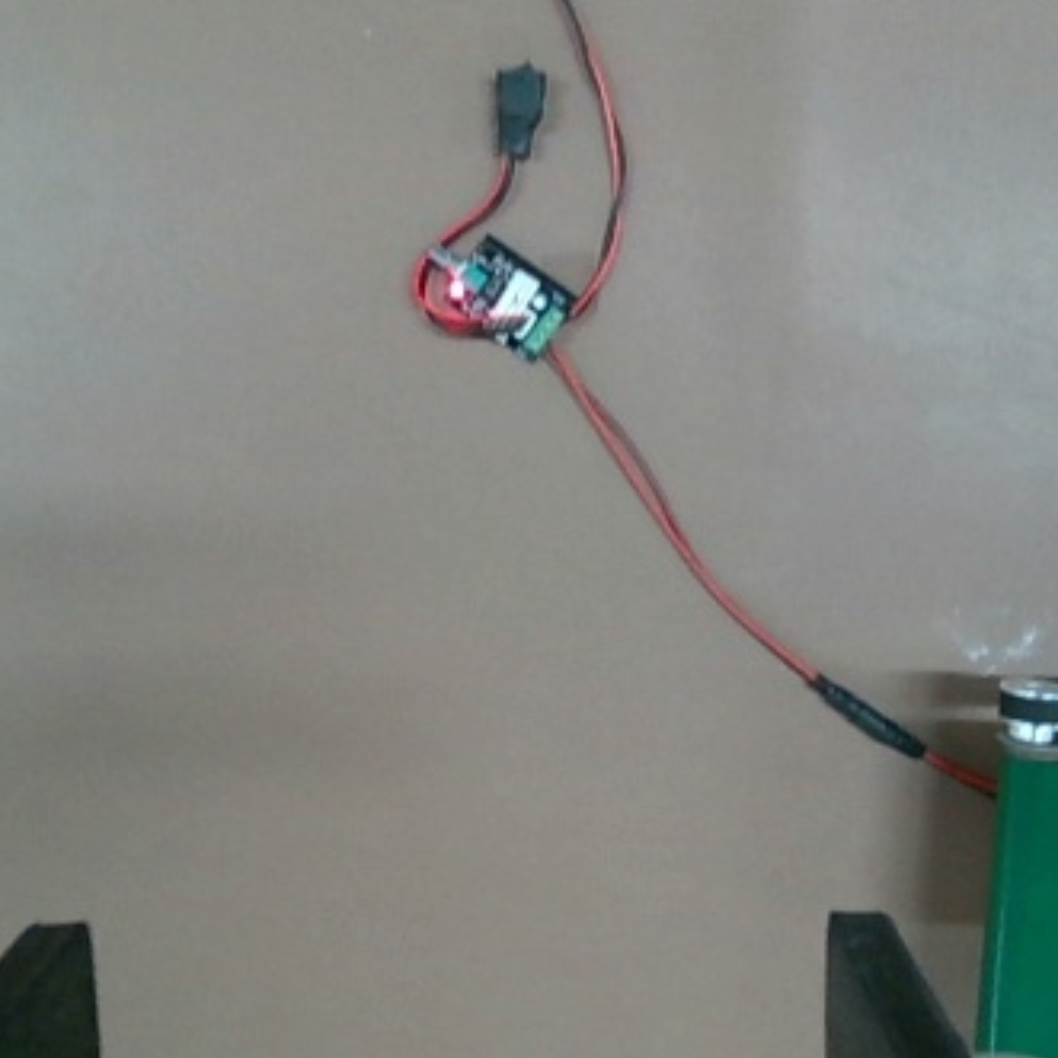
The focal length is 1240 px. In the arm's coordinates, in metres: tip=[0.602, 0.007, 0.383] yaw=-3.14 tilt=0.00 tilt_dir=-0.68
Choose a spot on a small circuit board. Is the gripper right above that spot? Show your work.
Small circuit board: pixel (519, 298)
Where the gripper would land: (527, 541)
Error right in the picture ≈ -0.001 m
Error up in the picture ≈ 0.107 m
Picture right, in the arm's axes = (cos(yaw), sin(yaw)) = (cos(-3.14), sin(-3.14)) = (-1.000, -0.002)
Picture up, in the arm's axes = (-sin(yaw), cos(yaw)) = (0.002, -1.000)
Move = error right × picture right + error up × picture up = -0.001 × (-1.000, -0.002) + 0.107 × (0.002, -1.000) = (0.001, -0.107) m
Goal = tip + move = (0.602, 0.007) + (0.001, -0.107) = (0.603, -0.100) m
Length of the move = √(0.001² + (-0.107)²) = 0.107 m
Lined up (within 0.02 m)? 0.107 ≥ 0.02, so no
